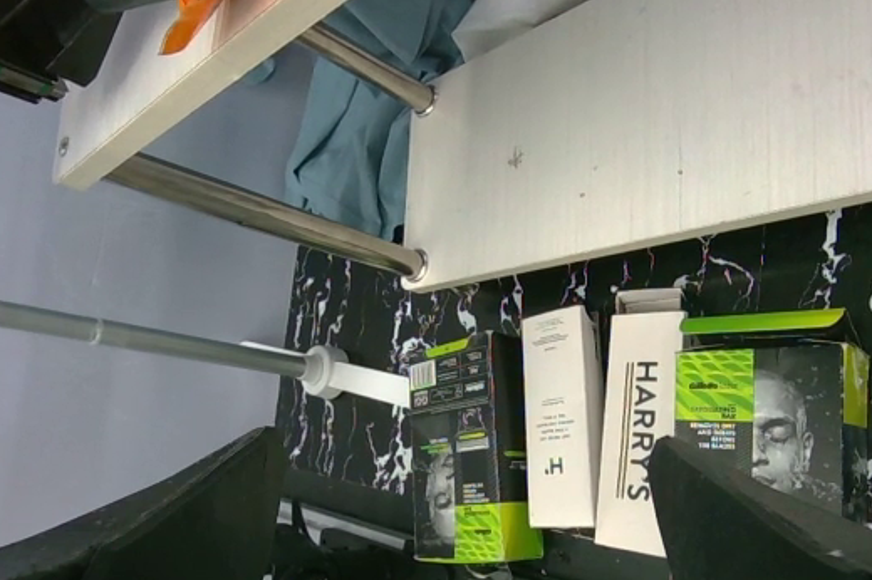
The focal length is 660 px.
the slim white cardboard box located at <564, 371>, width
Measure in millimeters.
58 millimeters
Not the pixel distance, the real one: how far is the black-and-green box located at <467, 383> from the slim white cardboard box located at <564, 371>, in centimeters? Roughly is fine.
9 centimeters
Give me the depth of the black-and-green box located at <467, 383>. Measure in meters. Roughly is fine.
0.54 meters
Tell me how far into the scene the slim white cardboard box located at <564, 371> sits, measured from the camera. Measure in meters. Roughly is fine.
0.50 meters
